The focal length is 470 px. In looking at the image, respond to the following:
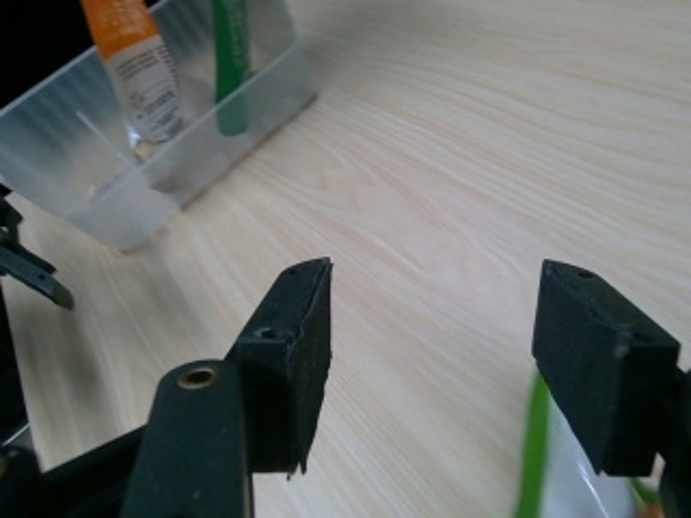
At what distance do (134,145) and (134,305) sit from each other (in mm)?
125

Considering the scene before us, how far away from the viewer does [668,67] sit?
0.28m

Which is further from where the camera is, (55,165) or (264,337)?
(55,165)

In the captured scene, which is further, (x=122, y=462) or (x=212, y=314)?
(x=212, y=314)

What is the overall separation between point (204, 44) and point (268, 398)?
1.554 feet

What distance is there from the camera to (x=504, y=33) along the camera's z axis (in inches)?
14.42

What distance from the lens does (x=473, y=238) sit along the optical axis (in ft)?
0.84

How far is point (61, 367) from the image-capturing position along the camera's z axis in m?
0.33

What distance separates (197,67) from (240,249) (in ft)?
0.79

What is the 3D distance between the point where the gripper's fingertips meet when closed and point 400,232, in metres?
0.17

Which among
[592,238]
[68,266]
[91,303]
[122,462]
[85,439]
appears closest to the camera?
[122,462]

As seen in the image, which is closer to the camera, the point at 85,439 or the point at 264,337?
the point at 264,337

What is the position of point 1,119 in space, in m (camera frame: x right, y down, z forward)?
(-0.273, -0.111, 0.399)

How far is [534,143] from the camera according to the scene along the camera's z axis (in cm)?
28.2

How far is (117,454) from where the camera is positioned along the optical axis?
0.07 metres

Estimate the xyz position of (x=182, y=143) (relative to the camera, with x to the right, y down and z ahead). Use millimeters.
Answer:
(-118, -85, 354)

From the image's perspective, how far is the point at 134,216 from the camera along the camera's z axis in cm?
36.5

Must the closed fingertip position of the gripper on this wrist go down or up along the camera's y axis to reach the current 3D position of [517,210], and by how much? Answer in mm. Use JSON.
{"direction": "up", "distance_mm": 34}

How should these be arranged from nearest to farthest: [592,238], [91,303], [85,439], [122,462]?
1. [122,462]
2. [592,238]
3. [85,439]
4. [91,303]

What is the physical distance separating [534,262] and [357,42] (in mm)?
318

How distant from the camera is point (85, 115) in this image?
0.44 m

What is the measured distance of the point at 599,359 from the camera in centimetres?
7.2

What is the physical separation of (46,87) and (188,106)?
11.0cm

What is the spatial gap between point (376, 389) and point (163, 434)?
17.8 cm

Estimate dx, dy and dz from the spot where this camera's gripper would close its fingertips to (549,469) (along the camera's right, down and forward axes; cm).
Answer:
(6.0, 7.6, 6.4)

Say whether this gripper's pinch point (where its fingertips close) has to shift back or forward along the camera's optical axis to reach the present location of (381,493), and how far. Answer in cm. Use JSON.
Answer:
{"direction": "forward", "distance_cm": 8.6}

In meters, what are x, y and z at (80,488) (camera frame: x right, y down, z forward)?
(-0.035, 0.030, 0.065)
